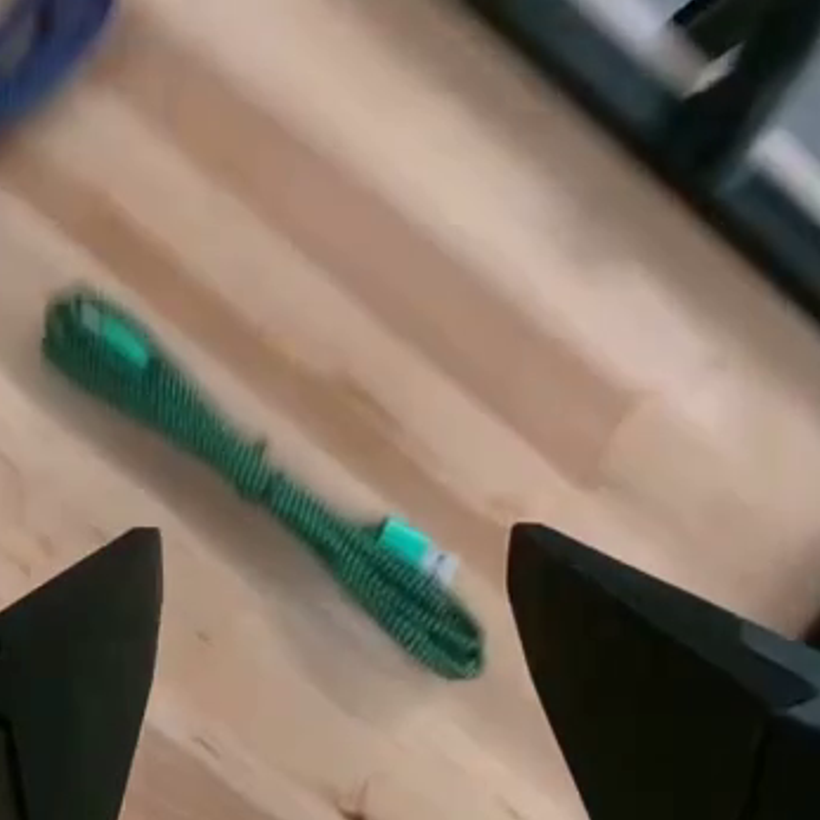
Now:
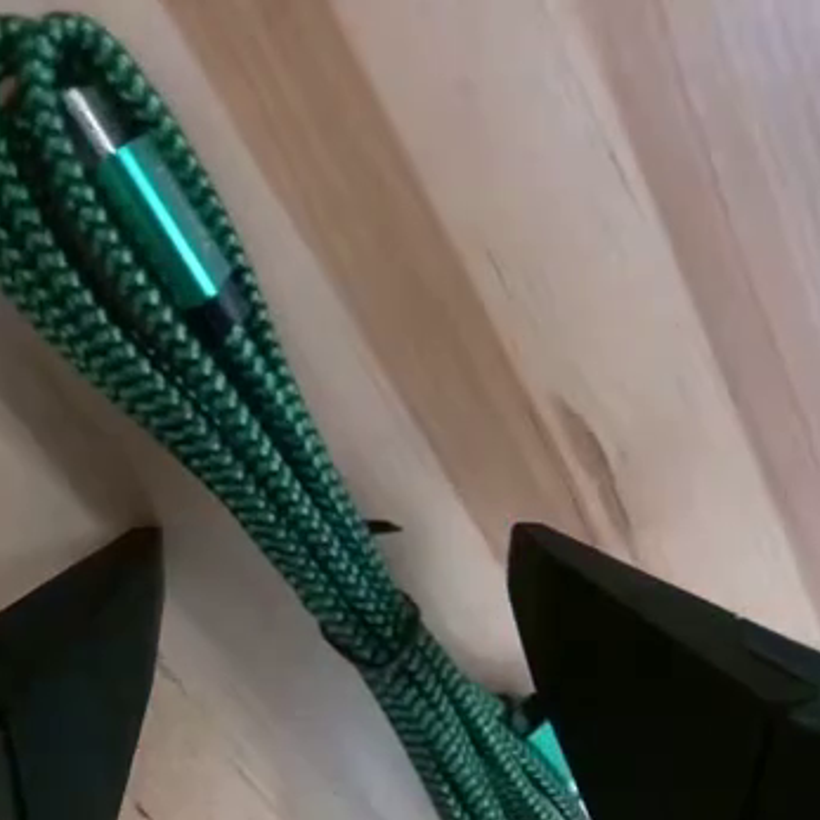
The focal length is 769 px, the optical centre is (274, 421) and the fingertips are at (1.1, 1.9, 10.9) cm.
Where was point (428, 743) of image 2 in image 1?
[320, 545]
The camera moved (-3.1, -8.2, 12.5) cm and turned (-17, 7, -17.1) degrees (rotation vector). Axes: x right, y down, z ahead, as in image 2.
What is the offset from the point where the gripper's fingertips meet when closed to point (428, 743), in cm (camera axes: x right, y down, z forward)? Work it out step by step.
Match in image 1: (320, 545)
Lens distortion: small
With the camera's turn undone = (320, 545) rotated by (17, -7, 17.1) degrees = (222, 312)
Parallax in y = 312 - 743 = -431 px
Pixels from centre = 312 - 421 = -109 px
Depth = (focal length * move down - pixels from centre * move ahead) / parallax = (769 * (-8.2) - (-109) * 12.5) / (-431) = (-6305.8 - (-1362.5)) / (-431) = -4943.3 / (-431) = 11.5 cm
Right of the camera = (x - centre x) * depth / focal length = (428 - 274) * 11.5 / 769 = 2.3 cm
Down from the camera = (y - centre y) * depth / focal length = (743 - 421) * 11.5 / 769 = 4.8 cm
From the fingertips = (right, down, depth) - fingertips = (2.3, 4.8, 11.5) - (1.1, 1.9, 10.9) = (1.2, 2.9, 0.6) cm
Between the fingers? no
